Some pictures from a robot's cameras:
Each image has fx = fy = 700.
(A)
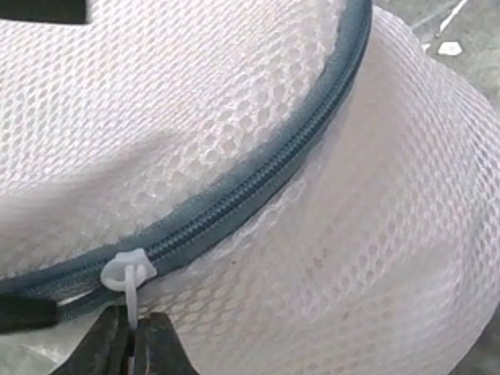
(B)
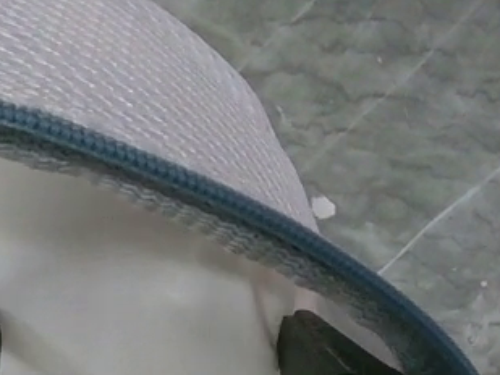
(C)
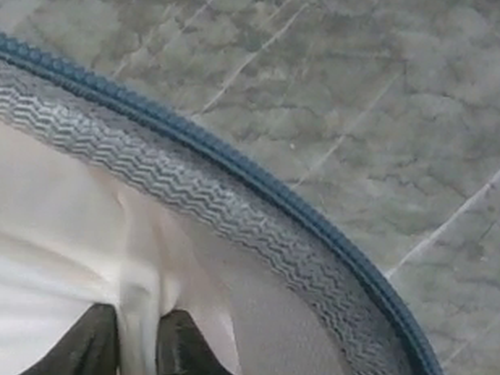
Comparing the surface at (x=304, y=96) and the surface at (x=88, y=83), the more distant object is the surface at (x=304, y=96).
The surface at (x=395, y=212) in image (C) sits 211mm from the camera.
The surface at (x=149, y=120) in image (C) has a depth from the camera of 124mm.
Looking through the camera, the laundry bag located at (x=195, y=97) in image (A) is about 148mm away.
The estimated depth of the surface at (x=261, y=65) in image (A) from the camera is 149mm.
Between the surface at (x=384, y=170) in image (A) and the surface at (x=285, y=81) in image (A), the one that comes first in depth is the surface at (x=285, y=81) in image (A).
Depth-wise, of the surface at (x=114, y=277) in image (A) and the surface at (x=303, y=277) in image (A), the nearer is the surface at (x=114, y=277) in image (A).
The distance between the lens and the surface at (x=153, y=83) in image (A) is 153mm.
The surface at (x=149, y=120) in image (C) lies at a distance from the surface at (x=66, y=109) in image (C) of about 15mm.
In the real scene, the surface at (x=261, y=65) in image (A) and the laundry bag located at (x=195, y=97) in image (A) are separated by 15mm, point to point.
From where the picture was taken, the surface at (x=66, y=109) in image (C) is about 123mm away.
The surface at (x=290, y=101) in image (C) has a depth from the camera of 202mm.
